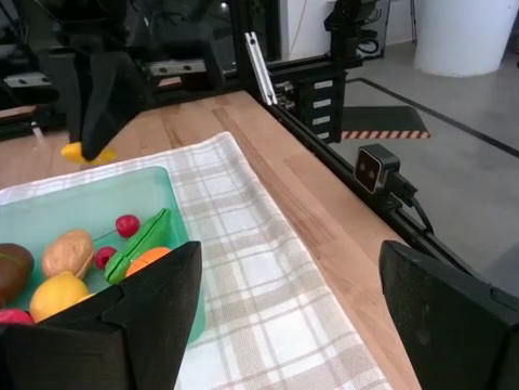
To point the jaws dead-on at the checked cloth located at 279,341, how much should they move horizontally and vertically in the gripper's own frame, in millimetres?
Move 5 mm to the right and 143 mm down.
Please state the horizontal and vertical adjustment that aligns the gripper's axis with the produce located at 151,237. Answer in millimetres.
In the end effector's frame, pointing the fingers straight at the produce located at 151,237 calls for a shift of 116 mm to the left and 97 mm down.
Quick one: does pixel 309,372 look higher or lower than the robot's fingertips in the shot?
In the shot, pixel 309,372 appears lower than the robot's fingertips.
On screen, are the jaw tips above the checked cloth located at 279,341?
Yes.
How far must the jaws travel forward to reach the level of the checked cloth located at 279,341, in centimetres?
12.2 cm from the fingertips.
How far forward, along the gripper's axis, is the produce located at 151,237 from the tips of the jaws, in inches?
8.3 in or so.
